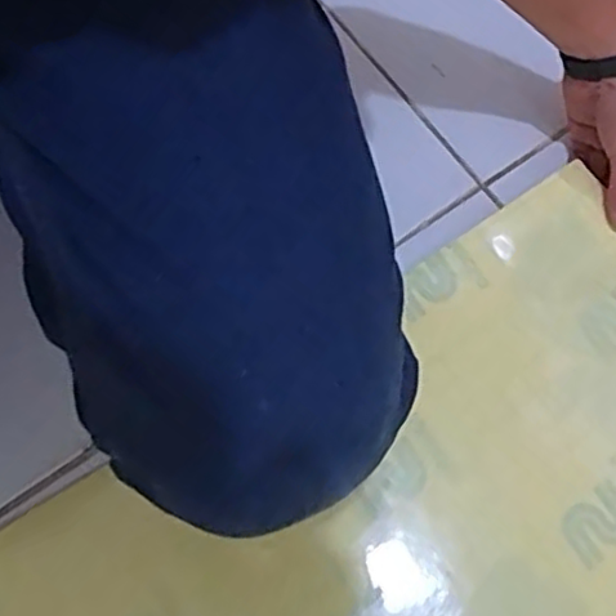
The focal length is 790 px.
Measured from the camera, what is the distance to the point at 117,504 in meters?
0.561

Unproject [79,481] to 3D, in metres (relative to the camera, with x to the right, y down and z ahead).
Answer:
(-0.153, 0.114, 0.563)

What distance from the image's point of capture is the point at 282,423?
0.975 feet

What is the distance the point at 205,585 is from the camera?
546mm

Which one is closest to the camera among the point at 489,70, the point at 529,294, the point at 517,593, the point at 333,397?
the point at 333,397

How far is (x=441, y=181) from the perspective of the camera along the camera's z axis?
626 mm

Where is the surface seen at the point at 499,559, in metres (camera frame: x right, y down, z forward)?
(0.126, 0.162, 0.540)

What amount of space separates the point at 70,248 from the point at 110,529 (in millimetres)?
294

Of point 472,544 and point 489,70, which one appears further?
point 489,70

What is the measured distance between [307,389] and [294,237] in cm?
5.7

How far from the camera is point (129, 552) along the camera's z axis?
21.67 inches

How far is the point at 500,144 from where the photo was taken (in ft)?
2.064

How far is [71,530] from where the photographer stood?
0.553m

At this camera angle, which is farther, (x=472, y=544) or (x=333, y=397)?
(x=472, y=544)

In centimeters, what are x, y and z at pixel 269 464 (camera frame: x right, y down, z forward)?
(-1.4, 5.6, 30.4)

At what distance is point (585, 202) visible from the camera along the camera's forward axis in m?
0.598

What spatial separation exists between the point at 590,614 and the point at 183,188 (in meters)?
0.400

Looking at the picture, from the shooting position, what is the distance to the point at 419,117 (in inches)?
25.27

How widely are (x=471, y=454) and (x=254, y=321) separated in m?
0.312

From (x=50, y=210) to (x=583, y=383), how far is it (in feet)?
1.310

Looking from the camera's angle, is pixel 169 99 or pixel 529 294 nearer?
pixel 169 99

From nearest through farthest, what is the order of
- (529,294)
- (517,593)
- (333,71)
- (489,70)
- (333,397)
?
(333,397) < (333,71) < (517,593) < (529,294) < (489,70)

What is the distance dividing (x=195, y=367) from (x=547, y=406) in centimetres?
34.7
